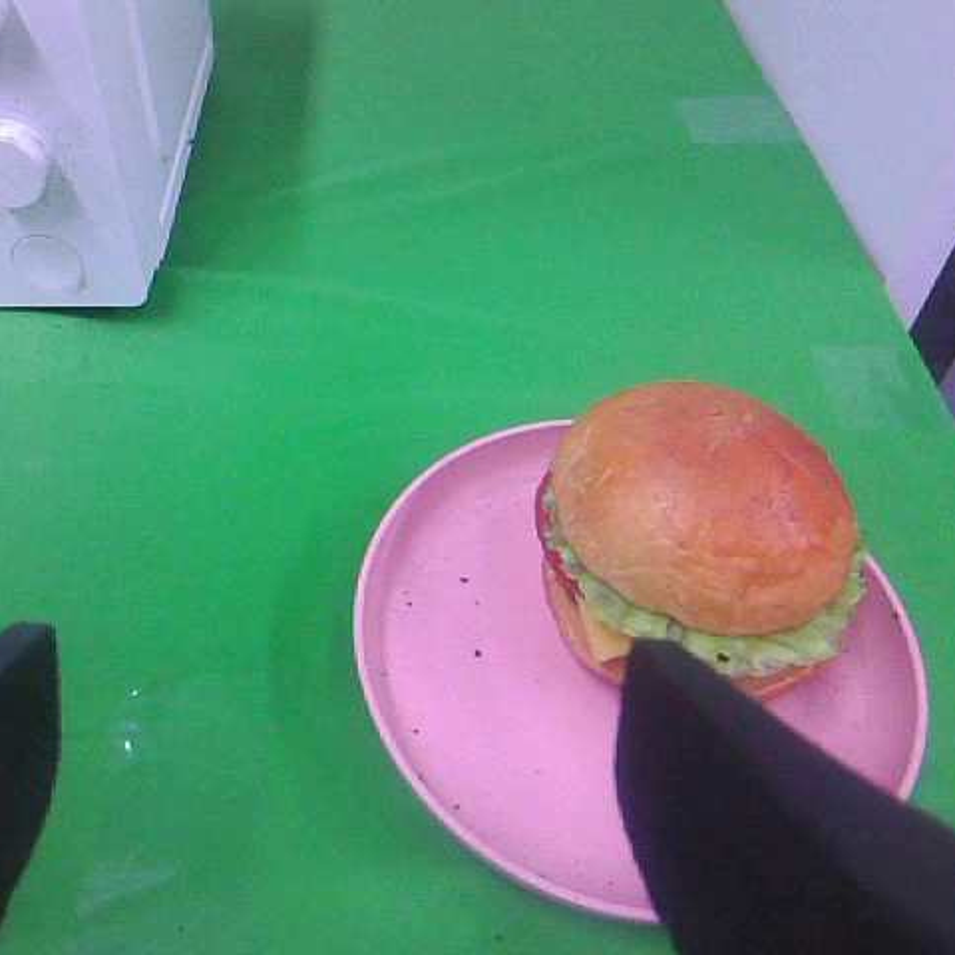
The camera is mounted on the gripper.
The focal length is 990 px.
the pink plate at pixel column 478, row 677 depth from viewpoint (cm): 38.7
the pink plate at pixel column 478, row 677 left-right relation to gripper: right
